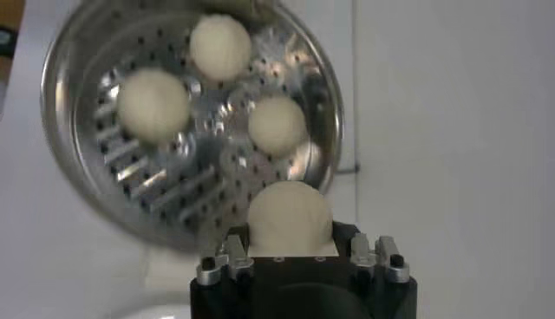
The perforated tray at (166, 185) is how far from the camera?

33.0 centimetres

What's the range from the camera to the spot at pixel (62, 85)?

25.5 centimetres

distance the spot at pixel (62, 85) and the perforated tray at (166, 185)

13.7 centimetres

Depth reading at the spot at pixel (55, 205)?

40.1 centimetres

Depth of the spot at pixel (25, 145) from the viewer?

40.4 centimetres

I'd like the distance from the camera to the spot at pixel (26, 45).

42.9 centimetres

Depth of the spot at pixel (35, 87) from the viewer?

42.2 centimetres

